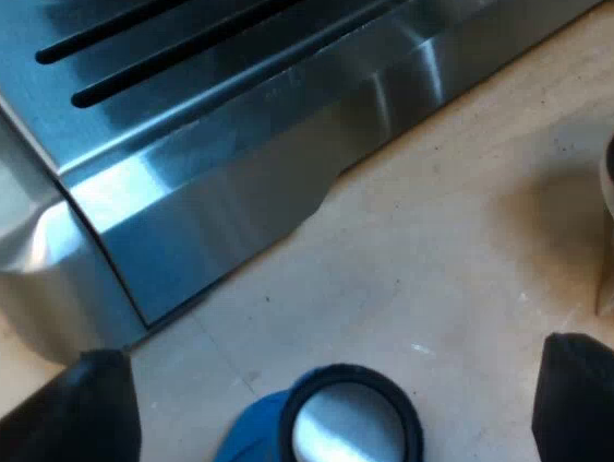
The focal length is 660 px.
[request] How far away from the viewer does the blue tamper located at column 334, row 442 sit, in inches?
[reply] About 4.1 in.
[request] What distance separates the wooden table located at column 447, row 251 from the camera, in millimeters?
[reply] The wooden table located at column 447, row 251 sits about 204 mm away.
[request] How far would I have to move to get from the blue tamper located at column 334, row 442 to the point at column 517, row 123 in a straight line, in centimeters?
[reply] I get 16.3 cm.
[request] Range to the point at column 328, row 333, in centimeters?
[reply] Around 18.7 cm.
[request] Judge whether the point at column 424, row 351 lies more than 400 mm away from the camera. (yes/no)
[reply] no
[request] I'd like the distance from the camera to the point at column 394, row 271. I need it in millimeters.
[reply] Looks like 199 mm.
